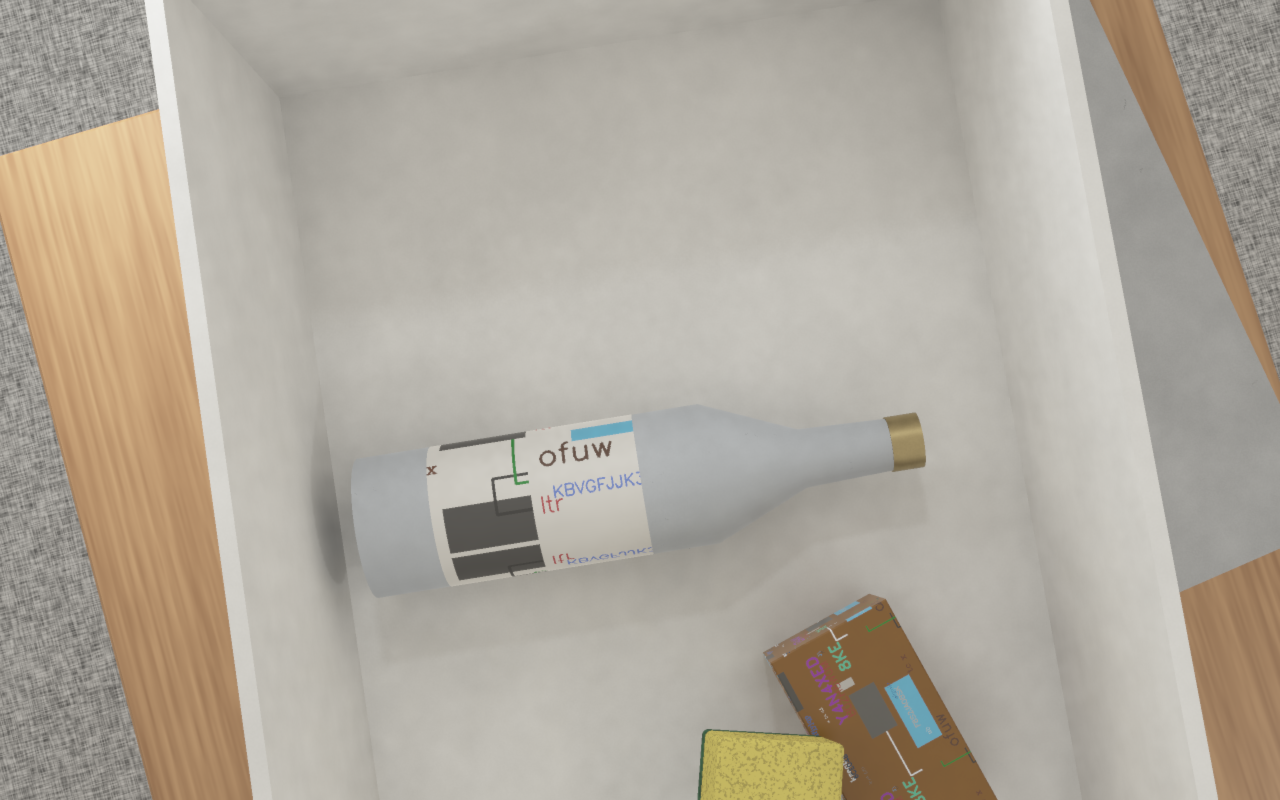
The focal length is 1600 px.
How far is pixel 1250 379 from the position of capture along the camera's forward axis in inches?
35.39

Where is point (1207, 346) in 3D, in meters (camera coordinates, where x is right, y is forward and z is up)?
(0.320, 0.901, 0.030)

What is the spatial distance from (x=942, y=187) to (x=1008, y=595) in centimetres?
23.3

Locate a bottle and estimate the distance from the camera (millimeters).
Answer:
[597,491], 823 millimeters

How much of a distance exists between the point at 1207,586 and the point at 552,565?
0.366m

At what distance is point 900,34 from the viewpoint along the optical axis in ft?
3.009

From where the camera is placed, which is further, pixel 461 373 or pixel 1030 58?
pixel 461 373

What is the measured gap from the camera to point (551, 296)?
2.982 feet

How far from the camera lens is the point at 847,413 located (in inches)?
35.42

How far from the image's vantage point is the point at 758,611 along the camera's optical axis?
89.2cm

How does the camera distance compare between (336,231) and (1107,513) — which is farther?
(336,231)

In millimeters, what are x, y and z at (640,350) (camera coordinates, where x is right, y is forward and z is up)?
(0, 905, 28)

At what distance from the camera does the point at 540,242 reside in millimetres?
912

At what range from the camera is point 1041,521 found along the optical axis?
0.869 m

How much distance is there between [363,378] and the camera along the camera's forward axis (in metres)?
0.907

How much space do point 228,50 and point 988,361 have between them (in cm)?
44.4

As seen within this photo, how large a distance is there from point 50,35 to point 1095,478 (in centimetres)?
121.2
